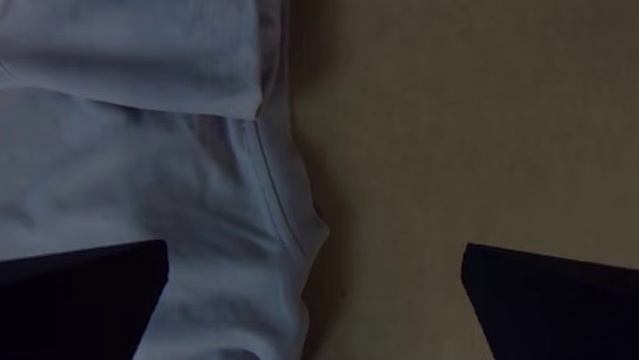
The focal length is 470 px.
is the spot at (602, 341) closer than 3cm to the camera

No

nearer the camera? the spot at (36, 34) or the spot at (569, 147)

The spot at (36, 34)

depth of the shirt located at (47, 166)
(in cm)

23.9cm

